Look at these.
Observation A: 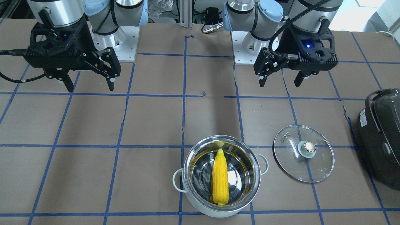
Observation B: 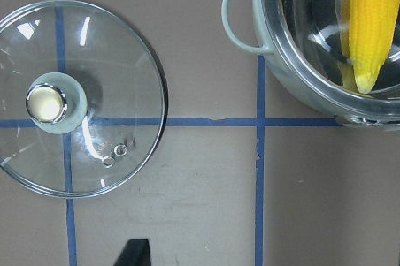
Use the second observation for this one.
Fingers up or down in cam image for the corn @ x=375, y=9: up
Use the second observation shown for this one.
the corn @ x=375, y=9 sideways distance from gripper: 10.6 centimetres right
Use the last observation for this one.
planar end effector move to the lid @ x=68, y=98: 20.9 centimetres left; 3.2 centimetres up
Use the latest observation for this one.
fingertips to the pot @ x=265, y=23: 22.9 centimetres
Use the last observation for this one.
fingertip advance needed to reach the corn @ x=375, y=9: 26.3 centimetres
